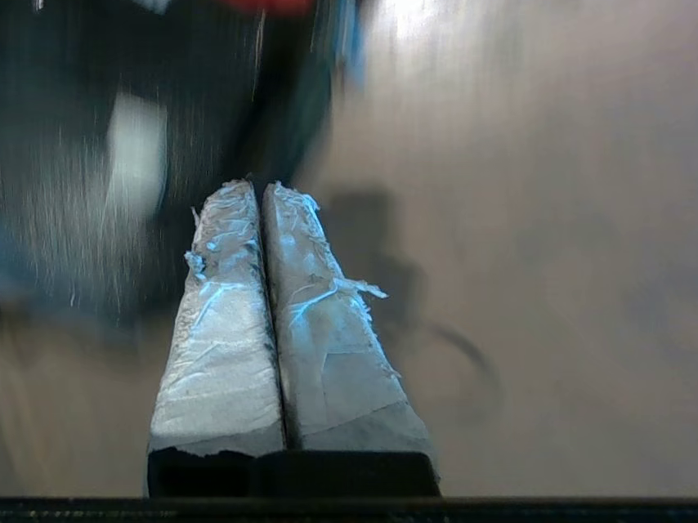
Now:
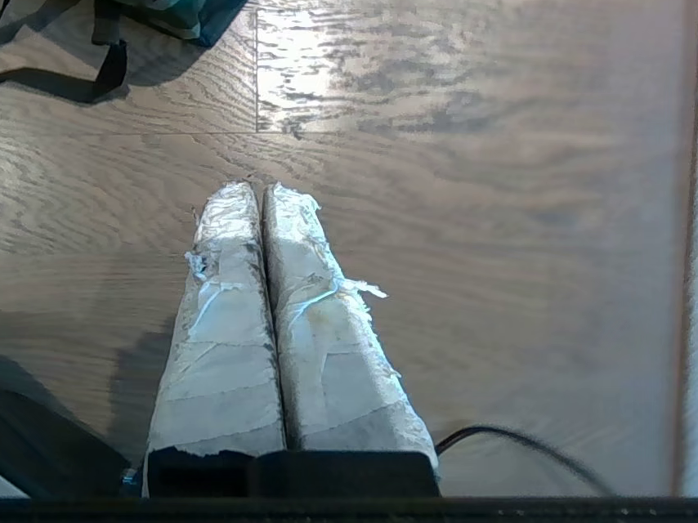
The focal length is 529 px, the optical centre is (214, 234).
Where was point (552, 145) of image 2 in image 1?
out of view
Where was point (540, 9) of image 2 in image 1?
out of view
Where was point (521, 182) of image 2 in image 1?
out of view
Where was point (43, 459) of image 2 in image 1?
out of view
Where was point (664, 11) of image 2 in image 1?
out of view
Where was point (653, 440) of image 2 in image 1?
out of view
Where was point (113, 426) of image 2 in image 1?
out of view
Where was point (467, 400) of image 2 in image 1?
out of view
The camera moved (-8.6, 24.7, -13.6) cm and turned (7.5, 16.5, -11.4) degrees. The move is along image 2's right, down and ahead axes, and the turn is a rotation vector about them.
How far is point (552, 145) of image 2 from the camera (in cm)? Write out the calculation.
Match in image 1: out of view, so can't triangulate
Estimated depth ≈ 54.9 cm
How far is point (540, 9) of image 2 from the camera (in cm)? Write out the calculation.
Match in image 1: out of view, so can't triangulate
Estimated depth ≈ 53.9 cm
